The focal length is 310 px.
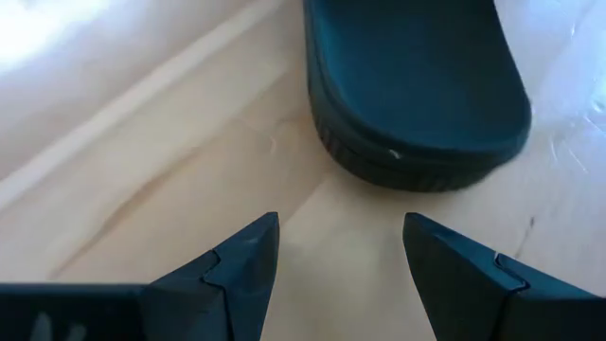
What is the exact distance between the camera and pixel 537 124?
145 mm

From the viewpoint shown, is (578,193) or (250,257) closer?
(250,257)

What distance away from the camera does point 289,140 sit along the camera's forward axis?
132 mm

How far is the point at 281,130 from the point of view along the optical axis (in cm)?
13.4

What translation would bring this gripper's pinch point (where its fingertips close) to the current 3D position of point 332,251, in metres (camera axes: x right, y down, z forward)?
(0.000, 0.010, 0.004)

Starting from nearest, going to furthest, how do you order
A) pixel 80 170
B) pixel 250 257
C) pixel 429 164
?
pixel 250 257
pixel 429 164
pixel 80 170

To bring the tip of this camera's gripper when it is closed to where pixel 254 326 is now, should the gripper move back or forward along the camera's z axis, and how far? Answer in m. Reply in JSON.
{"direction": "back", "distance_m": 0.031}

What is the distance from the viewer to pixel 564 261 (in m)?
0.118

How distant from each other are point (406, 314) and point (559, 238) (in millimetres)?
72

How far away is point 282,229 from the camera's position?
11.6cm

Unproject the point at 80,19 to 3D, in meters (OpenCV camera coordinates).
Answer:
(-0.113, -0.078, 0.152)

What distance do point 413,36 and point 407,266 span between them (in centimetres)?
8.7

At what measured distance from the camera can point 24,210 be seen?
0.112 metres

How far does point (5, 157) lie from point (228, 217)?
0.303ft

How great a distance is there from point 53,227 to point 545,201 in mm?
194

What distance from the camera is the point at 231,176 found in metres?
0.124

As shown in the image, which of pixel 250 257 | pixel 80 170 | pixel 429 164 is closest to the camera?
pixel 250 257

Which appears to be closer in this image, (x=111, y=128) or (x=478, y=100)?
(x=478, y=100)

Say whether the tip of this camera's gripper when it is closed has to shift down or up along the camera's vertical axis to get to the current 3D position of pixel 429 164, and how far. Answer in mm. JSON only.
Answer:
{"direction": "up", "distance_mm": 22}

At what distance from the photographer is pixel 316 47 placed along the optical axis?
0.112 m

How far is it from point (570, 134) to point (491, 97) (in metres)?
0.071

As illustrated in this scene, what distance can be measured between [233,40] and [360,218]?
108mm

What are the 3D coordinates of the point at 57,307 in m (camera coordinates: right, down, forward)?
(-0.029, 0.015, 0.035)

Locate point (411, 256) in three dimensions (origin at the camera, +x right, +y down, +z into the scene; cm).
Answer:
(3.0, 2.3, 8.7)

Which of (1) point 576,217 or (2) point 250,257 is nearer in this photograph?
(2) point 250,257

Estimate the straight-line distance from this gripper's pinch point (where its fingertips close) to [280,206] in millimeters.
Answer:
23

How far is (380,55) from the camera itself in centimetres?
11.3
